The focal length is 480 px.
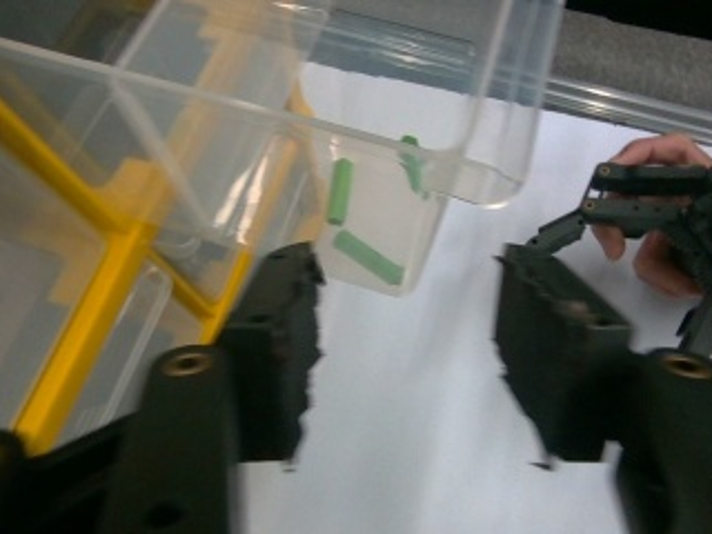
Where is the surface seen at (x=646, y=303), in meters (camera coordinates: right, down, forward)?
(0.228, 0.029, 0.374)

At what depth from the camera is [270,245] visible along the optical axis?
150 mm

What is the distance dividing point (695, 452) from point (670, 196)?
10.06 inches

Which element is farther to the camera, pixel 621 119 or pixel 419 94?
pixel 621 119

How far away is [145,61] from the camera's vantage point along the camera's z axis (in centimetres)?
10.5

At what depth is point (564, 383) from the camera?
7.6cm

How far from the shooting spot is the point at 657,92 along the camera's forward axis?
1.230 meters

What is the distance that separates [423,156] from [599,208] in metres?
0.221

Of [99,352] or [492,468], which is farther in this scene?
[492,468]

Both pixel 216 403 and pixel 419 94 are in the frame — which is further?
pixel 419 94

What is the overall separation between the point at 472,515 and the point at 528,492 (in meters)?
0.041

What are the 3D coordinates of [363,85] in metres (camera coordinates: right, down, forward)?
(0.008, -0.173, 0.461)

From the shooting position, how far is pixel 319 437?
0.342m

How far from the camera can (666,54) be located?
1272 millimetres

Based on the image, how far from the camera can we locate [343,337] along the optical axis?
1.213 ft

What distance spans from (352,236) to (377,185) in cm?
2.0

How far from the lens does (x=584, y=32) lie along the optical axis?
130.4cm
